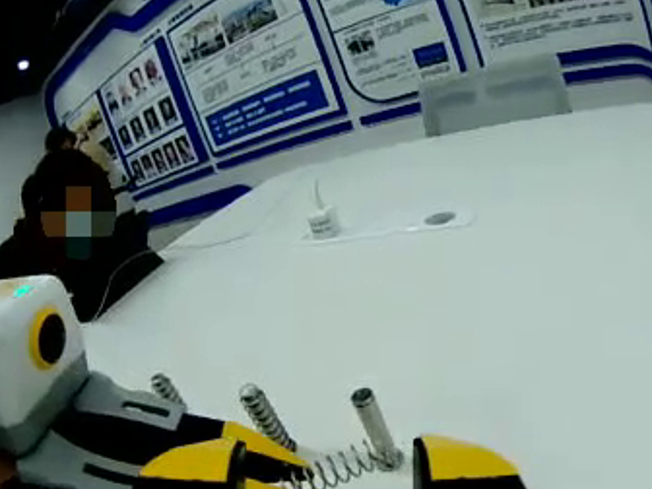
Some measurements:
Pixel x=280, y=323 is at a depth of 0.416m.
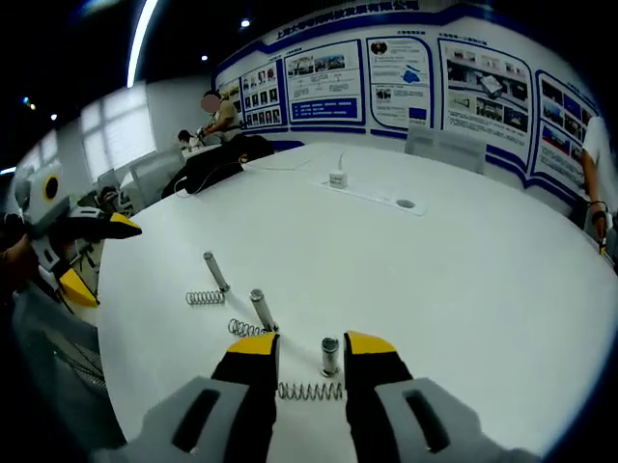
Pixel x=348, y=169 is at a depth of 0.624m.
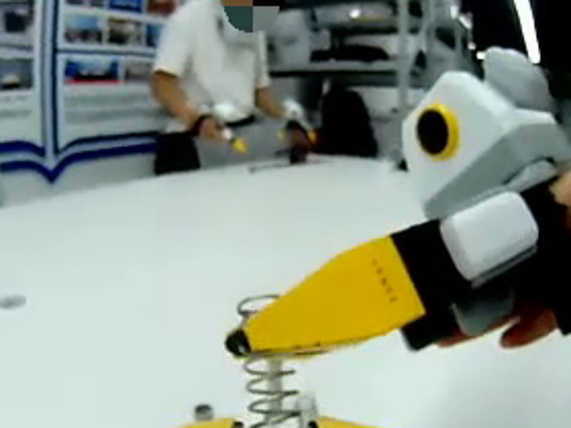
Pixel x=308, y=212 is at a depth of 0.916m.
